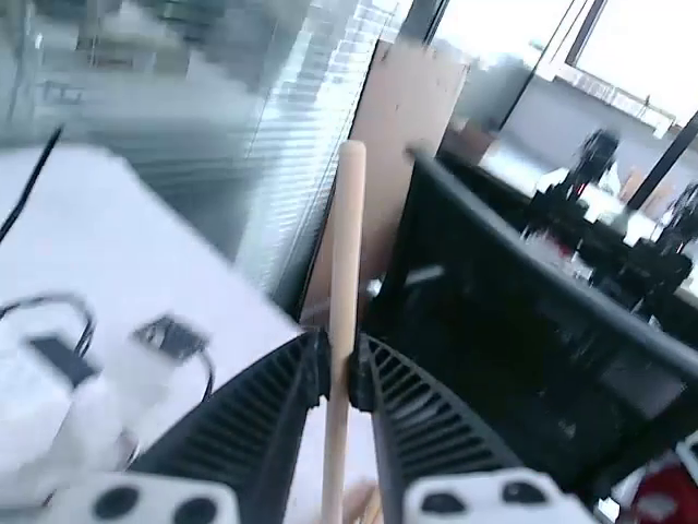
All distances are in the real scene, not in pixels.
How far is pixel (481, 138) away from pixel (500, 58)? 0.28 metres
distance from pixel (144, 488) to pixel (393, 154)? 1.23 metres
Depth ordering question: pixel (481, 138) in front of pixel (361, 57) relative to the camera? No
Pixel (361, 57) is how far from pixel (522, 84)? 0.97 metres
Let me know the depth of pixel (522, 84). 1.85 metres
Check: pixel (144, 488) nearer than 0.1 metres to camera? Yes
